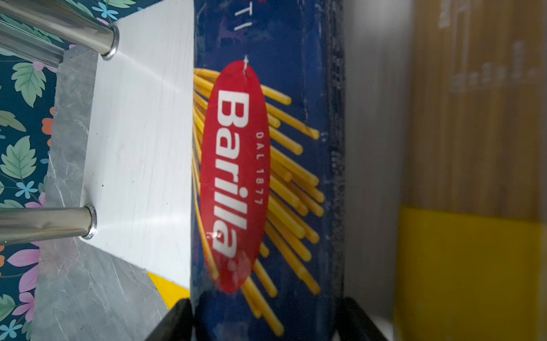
Input: How do pixel (296,204) and pixel (400,118) compare, which is closer to the camera?
Output: pixel (296,204)
Input: How far away from the viewer does pixel (322,180) sit? Roughly is fine.
Output: about 3 in
Input: Which is farther out, pixel (479,285) or pixel (118,44)?
Output: pixel (118,44)
Input: Checking: how far is pixel (61,116) from my camera right now? Roughly is fine.
Output: about 16 in
